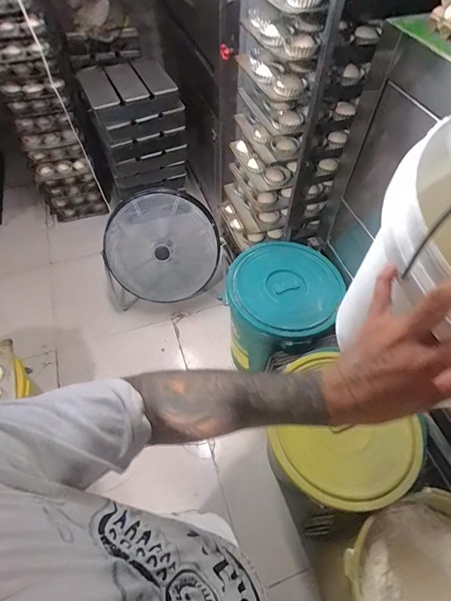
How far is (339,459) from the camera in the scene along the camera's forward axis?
3.220 ft

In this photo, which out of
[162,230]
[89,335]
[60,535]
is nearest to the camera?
[60,535]

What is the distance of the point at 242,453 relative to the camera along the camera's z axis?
143.3cm

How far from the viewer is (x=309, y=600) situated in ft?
3.866

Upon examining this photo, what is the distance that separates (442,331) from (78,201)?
2293 mm

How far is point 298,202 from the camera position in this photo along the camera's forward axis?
1.325 meters

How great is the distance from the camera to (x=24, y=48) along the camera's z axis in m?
1.514

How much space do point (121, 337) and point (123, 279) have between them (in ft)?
1.053

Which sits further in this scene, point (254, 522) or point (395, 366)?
point (254, 522)

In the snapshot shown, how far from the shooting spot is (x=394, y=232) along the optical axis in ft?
1.129

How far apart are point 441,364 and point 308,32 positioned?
940mm

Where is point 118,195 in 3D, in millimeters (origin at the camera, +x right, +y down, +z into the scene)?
(-653, -641, 2088)

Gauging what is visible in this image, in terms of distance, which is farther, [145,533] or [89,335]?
[89,335]

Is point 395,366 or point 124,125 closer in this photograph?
point 395,366

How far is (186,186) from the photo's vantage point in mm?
2197

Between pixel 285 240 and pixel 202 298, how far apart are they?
0.583 metres

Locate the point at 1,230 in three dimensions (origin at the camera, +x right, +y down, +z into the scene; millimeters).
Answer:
(-1355, -420, 2068)

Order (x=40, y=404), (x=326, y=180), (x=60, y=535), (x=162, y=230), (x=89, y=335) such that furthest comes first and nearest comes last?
(x=89, y=335)
(x=162, y=230)
(x=326, y=180)
(x=40, y=404)
(x=60, y=535)

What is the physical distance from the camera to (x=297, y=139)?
1115 millimetres

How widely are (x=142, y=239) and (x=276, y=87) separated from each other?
33.62 inches

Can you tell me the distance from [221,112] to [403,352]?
156.3 cm

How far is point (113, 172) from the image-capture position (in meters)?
1.920

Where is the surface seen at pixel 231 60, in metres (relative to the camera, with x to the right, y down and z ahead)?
(0.023, -0.892, 1.271)
